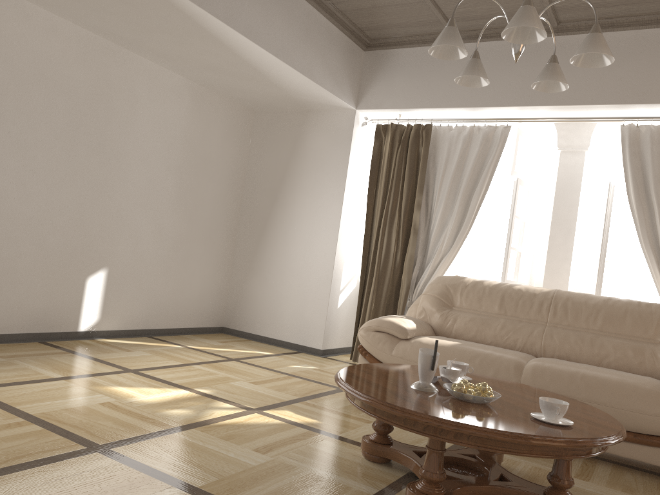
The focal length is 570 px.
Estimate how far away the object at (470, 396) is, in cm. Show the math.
Edges: (443, 385), (501, 396)
Physical span ≈ 23.6 cm
Span in pixels = √((501 − 443)² + (396 − 385)²) = 59 px
Distance from the camera = focal length × physical span / span in pixels = 570 × 23.6 / 59 = 228.0 cm
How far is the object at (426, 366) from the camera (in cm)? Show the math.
Edges: (436, 339), (435, 392)
Physical span ≈ 22.0 cm
Span in pixels = √((436 − 435)² + (392 − 339)²) = 53 px
Distance from the camera = focal length × physical span / span in pixels = 570 × 22.0 / 53 = 236.6 cm
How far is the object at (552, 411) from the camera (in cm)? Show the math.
Edges: (539, 405), (569, 405)
Physical span ≈ 10.9 cm
Span in pixels = 569 − 539 = 30 px
Distance from the camera = focal length × physical span / span in pixels = 570 × 10.9 / 30 = 207.1 cm
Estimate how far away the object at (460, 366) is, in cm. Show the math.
Edges: (446, 365), (473, 371)
Physical span ≈ 12.9 cm
Span in pixels = √((473 − 446)² + (371 − 365)²) = 28 px
Distance from the camera = focal length × physical span / span in pixels = 570 × 12.9 / 28 = 262.6 cm
